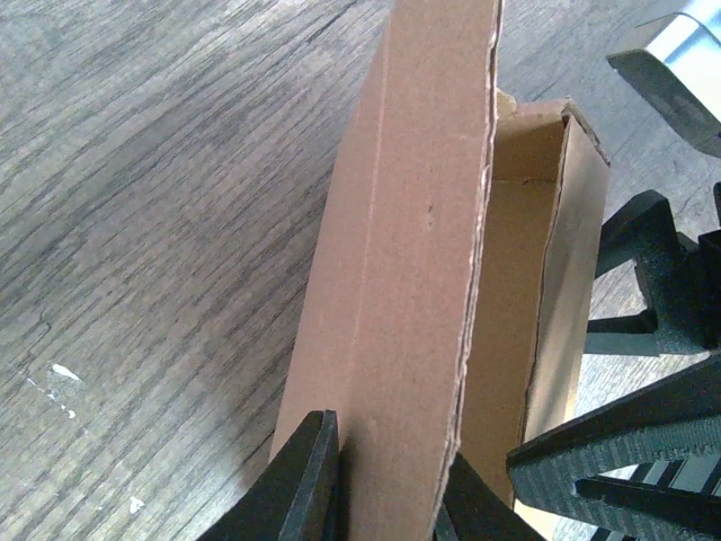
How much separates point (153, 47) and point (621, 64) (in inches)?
7.57

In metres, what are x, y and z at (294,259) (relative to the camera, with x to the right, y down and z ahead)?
(-0.034, -0.007, 0.212)

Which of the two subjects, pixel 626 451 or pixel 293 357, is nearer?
pixel 626 451

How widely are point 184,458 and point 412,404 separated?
16.5 cm

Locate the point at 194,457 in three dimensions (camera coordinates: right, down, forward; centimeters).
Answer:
(-7.6, 8.1, 19.4)

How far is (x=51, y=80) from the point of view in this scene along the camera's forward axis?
7.45 inches

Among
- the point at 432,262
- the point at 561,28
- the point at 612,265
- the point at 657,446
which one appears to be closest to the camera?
the point at 432,262

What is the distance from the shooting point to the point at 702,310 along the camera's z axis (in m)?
0.168

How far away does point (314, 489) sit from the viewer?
0.207 feet

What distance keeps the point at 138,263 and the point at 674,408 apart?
19.7 cm

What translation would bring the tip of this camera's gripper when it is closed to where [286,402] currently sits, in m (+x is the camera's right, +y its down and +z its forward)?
(-0.034, 0.020, 0.093)

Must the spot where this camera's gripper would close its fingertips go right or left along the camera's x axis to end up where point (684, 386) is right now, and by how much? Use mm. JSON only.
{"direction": "right", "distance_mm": 68}

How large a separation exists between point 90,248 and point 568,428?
0.634ft

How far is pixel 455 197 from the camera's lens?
0.068 m

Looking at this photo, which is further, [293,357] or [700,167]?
[700,167]

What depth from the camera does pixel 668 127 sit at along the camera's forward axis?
28.1 centimetres

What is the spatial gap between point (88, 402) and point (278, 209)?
11.7 cm

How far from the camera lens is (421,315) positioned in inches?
2.77

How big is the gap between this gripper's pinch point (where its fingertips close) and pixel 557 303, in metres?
0.083

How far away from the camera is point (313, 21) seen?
0.730 ft

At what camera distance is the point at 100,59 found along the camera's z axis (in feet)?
0.640

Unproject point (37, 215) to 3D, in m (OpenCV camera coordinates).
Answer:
(-0.138, -0.025, 0.184)

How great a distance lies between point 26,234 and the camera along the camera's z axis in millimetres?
183

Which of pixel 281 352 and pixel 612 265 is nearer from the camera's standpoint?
pixel 612 265

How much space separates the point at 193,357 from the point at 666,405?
0.176 m

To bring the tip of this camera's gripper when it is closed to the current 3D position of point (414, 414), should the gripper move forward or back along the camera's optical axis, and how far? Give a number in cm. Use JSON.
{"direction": "back", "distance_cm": 2.8}

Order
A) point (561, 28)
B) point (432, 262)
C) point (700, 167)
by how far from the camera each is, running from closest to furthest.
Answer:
point (432, 262)
point (561, 28)
point (700, 167)
